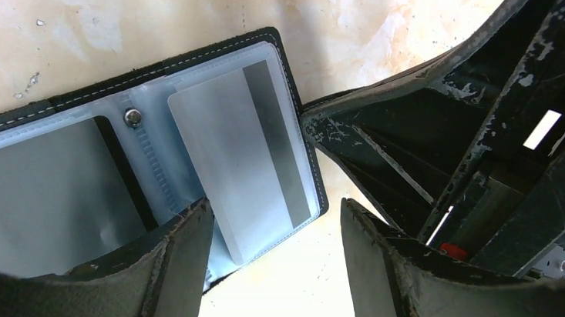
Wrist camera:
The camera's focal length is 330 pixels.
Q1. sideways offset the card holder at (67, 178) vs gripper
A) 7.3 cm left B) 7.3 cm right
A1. A

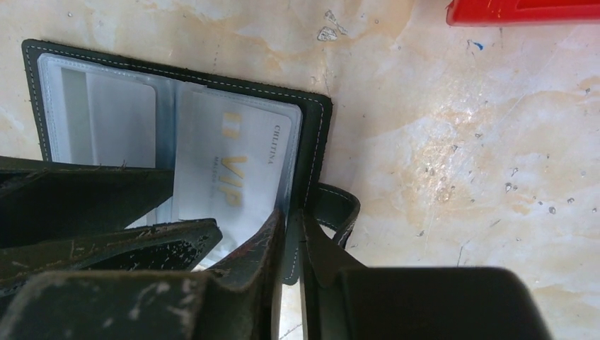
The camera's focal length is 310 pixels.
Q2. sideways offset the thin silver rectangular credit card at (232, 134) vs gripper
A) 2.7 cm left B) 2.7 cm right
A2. A

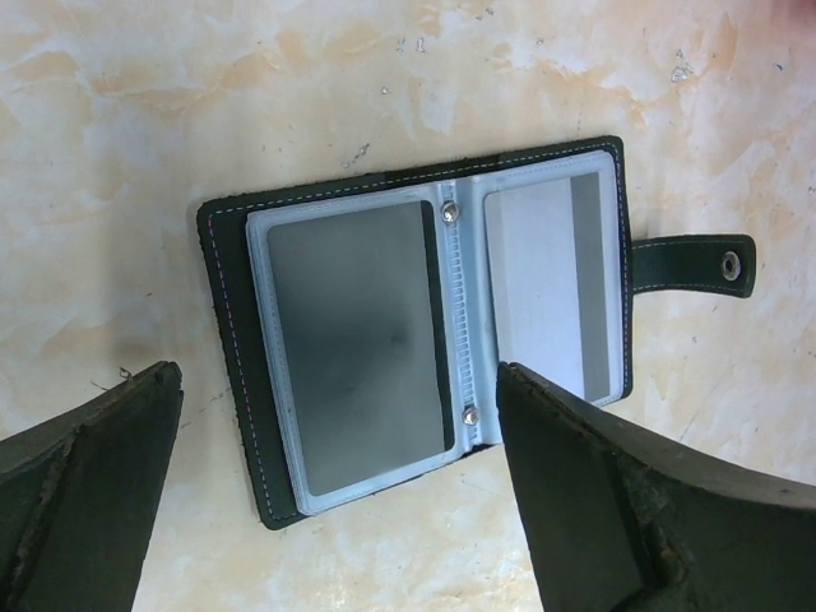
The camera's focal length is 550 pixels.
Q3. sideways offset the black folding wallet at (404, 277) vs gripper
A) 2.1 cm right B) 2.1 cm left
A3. A

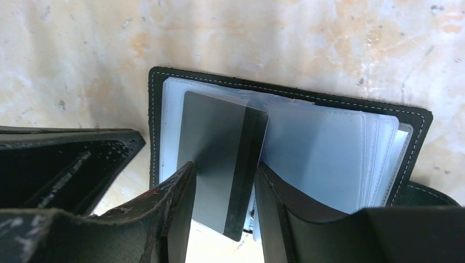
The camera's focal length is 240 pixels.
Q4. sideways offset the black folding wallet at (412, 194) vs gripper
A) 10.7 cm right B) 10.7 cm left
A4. A

